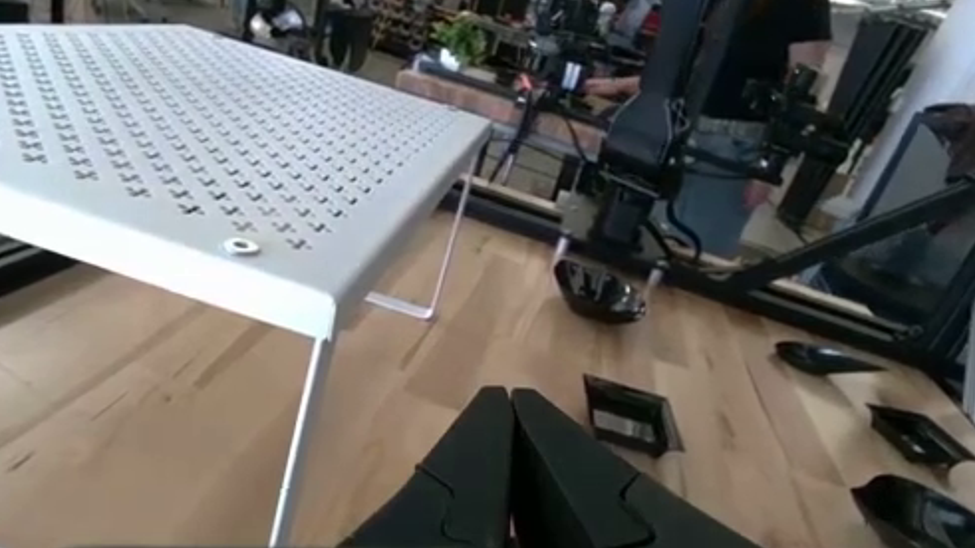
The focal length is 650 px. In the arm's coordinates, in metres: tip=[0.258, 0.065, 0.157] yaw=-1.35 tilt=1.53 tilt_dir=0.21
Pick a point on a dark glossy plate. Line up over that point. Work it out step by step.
Dark glossy plate: at (920, 523)
Going straight down, the gripper lands: below the image
Offset right in the image ~ 0.322 m
Offset up in the image ~ 0.226 m
Image right, in the arm's axes = (cos(yaw), sin(yaw)) = (cos(-1.35), sin(-1.35)) = (0.219, -0.976)
Image up, in the arm's axes = (-sin(yaw), cos(yaw)) = (0.976, 0.219)
Move = offset right * image right + offset up * image up = 0.322 * (0.219, -0.976) + 0.226 * (0.976, 0.219) = (0.291, -0.265) m
New position = tip + move = (0.258, 0.065) + (0.291, -0.265) = (0.549, -0.200) m
Distance to move = sqrt(0.291**2 + (-0.265)**2) = 0.394 m
Lined up to begin with (within 0.02 m)? 0.394 >= 0.02, so no
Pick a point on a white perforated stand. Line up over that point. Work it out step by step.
White perforated stand: at (151, 147)
Going straight down, the gripper lands: below the image
Offset right in the image ~ -0.118 m
Offset up in the image ~ 0.127 m
Image right, in the arm's axes = (cos(yaw), sin(yaw)) = (cos(-1.35), sin(-1.35)) = (0.219, -0.976)
Image up, in the arm's axes = (-sin(yaw), cos(yaw)) = (0.976, 0.219)
Move = offset right * image right + offset up * image up = -0.118 * (0.219, -0.976) + 0.127 * (0.976, 0.219) = (0.098, 0.143) m
New position = tip + move = (0.258, 0.065) + (0.098, 0.143) = (0.356, 0.208) m
Distance to move = sqrt(0.098**2 + 0.143**2) = 0.173 m
Lined up to begin with (within 0.02 m)? 0.173 >= 0.02, so no
